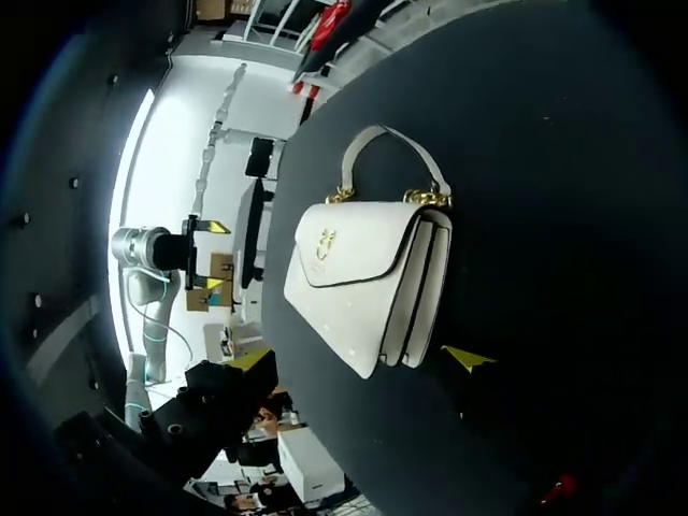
Query: In terms of distance from the camera, by what margin does the point at (x=378, y=79) exceed the point at (x=496, y=147), in centimetres? Return JSON.
Result: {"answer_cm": 12.8}
Query: depth of the point at (x=525, y=130)
Give it in centimetres. Return JSON.
Result: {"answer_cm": 11.0}
Query: Give me the range from the camera to the point at (x=474, y=321). Give it in centimetres. Return JSON.
Result: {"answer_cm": 14.8}
Query: Along the viewing direction, how far away is the point at (x=191, y=171), in centimetres? Return JSON.
Result: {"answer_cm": 205.1}
